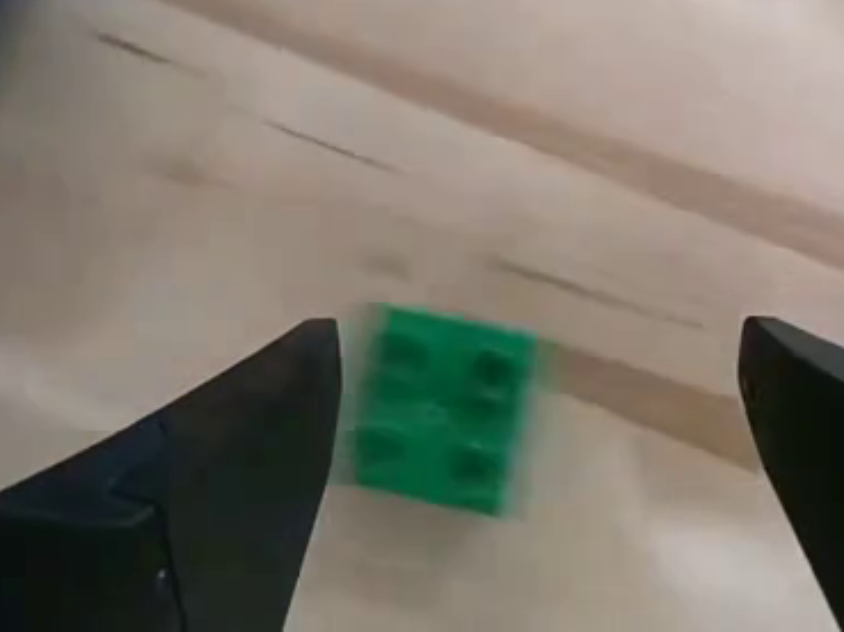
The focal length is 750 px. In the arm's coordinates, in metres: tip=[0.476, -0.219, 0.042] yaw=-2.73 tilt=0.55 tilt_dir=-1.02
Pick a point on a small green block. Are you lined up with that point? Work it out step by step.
Small green block: at (444, 406)
Spot straight below the gripper: (547, 352)
Error right in the picture ≈ -0.018 m
Error up in the picture ≈ -0.009 m
Picture right, in the arm's axes = (cos(yaw), sin(yaw)) = (cos(-2.73), sin(-2.73)) = (-0.916, -0.400)
Picture up, in the arm's axes = (-sin(yaw), cos(yaw)) = (0.400, -0.916)
Move = error right * picture right + error up * picture up = -0.018 * (-0.916, -0.400) + (-0.009) * (0.400, -0.916) = (0.013, 0.015) m
Goal = tip + move = (0.476, -0.219) + (0.013, 0.015) = (0.489, -0.204) m
Distance to move = sqrt(0.013^2 + 0.015^2) = 0.01985 m
Lined up (within 0.02 m)? 0.01985 < 0.02, so yes
